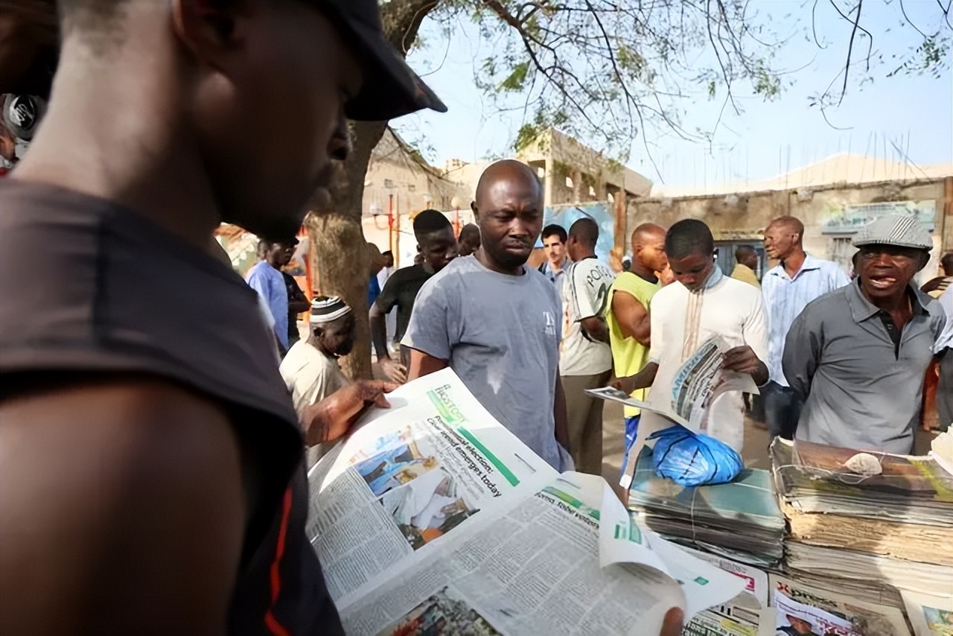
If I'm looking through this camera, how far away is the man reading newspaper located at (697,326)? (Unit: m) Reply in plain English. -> Along the camera's viewing axis, the man reading newspaper located at (697,326) is 2.80 metres out.
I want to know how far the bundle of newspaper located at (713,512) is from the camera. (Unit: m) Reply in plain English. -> From the viewpoint of this photo, the bundle of newspaper located at (713,512) is 1.59 metres away.
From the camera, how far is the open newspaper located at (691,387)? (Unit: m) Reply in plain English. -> In camera coordinates, the open newspaper located at (691,387) has a depth of 2.07 metres.
